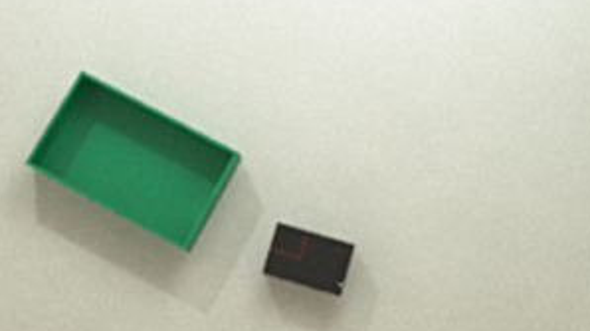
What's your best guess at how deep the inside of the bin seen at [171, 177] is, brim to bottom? 1.1in
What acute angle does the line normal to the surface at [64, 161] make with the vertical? 0°
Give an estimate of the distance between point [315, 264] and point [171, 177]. 6.2in
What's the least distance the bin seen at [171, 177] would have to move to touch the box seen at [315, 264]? 2.3in
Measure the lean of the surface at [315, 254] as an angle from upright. 90°
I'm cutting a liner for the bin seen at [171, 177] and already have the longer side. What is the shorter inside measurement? 3.6in
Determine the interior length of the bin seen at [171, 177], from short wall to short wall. 6.2in
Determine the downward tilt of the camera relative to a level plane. 80°
